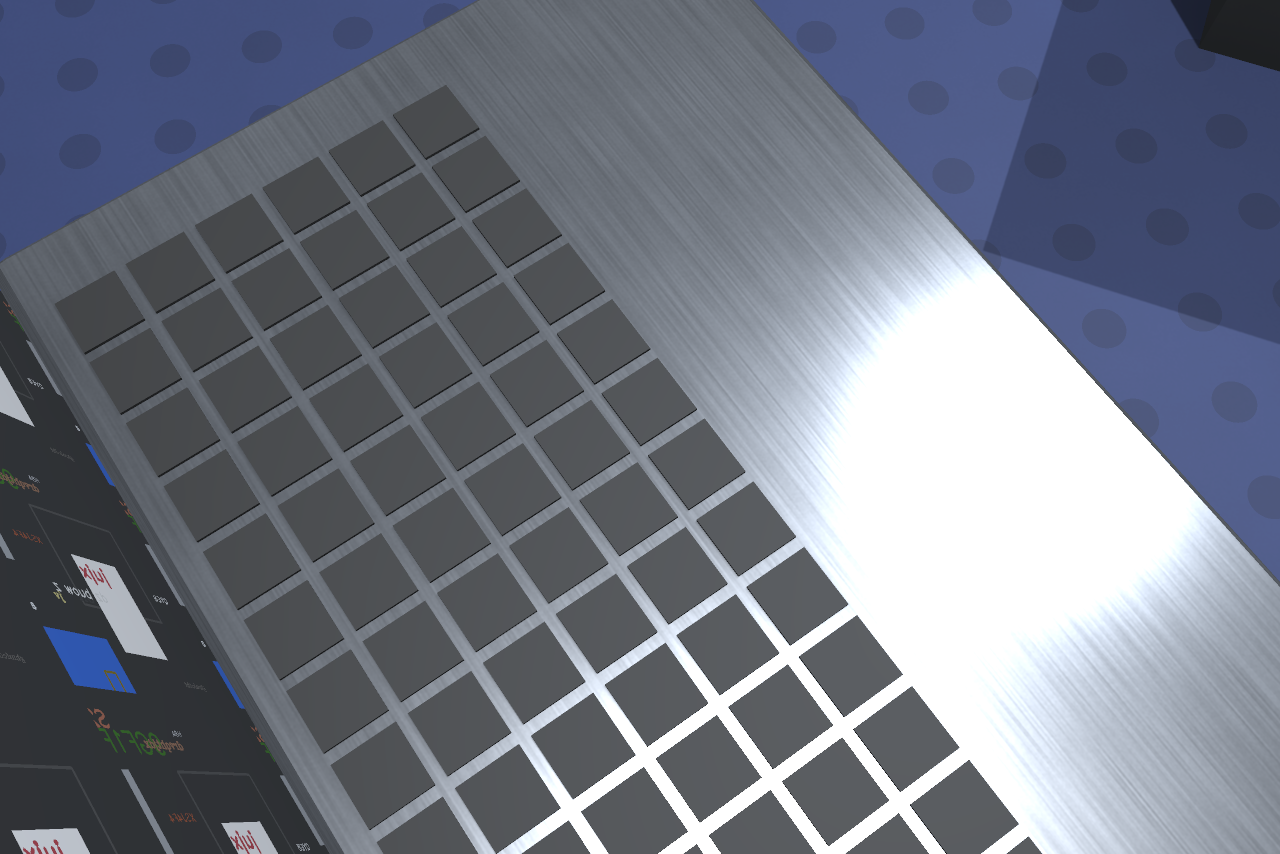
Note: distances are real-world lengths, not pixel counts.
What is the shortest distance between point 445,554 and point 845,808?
10.2 centimetres

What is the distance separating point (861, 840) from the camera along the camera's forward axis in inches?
11.08

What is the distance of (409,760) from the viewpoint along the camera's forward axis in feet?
0.94

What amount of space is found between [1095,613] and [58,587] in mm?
212

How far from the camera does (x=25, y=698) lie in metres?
0.21

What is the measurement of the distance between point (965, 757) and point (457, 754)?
0.11m

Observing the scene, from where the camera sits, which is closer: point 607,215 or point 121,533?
point 121,533

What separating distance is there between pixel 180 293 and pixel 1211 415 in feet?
0.82

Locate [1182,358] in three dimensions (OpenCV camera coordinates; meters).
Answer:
(0.134, -0.017, 0.336)

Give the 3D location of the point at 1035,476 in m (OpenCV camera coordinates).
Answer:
(0.091, 0.011, 0.312)

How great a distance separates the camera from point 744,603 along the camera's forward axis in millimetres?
300

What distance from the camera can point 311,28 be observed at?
37.5cm

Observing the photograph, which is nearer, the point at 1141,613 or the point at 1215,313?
the point at 1141,613

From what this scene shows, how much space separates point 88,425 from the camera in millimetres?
315

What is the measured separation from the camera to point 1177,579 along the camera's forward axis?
302mm

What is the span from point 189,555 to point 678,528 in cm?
11.0

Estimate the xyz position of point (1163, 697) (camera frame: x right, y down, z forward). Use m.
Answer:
(0.112, 0.058, 0.292)

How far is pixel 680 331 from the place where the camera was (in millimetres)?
326

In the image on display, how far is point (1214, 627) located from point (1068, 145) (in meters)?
0.13

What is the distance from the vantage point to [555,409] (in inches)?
12.52
